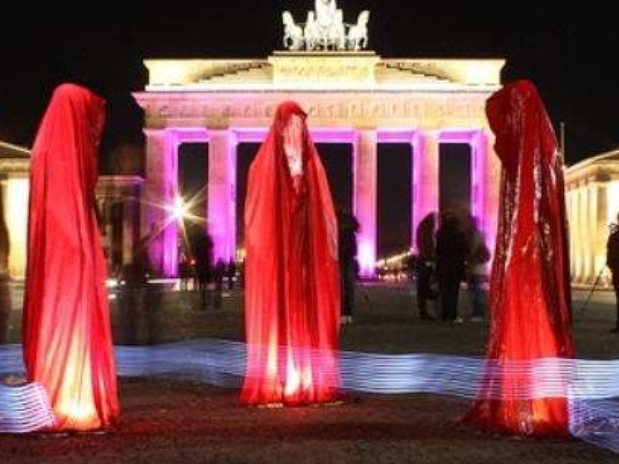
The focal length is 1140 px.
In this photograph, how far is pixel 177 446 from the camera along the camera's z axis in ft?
21.3

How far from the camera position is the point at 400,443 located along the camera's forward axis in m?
6.64

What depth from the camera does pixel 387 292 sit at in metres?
37.0

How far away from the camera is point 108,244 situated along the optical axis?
18303 mm

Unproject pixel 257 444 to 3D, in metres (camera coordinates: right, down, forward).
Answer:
(-0.30, 1.23, 6.56)

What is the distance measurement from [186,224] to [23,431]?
61393 mm

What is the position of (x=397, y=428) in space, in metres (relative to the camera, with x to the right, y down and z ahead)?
(0.56, 1.25, 7.26)

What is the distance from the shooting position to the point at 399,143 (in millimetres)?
77802

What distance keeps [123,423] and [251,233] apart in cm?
198

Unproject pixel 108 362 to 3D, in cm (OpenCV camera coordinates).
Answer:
(-124, 81, 700)

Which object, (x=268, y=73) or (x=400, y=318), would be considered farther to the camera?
(x=268, y=73)

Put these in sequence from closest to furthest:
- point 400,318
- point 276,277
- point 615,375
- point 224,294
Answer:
point 276,277, point 615,375, point 400,318, point 224,294

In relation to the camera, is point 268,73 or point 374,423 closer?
point 374,423

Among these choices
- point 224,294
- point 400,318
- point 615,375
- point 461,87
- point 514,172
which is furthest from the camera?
point 461,87

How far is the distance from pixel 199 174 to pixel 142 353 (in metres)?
64.3

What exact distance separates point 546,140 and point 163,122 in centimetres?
6474

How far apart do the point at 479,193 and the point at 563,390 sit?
6442cm

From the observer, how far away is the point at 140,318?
1679 cm

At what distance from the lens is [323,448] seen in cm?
646

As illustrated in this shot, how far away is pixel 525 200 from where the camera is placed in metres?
6.95

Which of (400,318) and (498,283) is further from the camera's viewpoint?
(400,318)

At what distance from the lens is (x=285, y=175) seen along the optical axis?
8772 mm

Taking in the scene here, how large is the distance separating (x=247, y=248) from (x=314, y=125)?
6144 centimetres
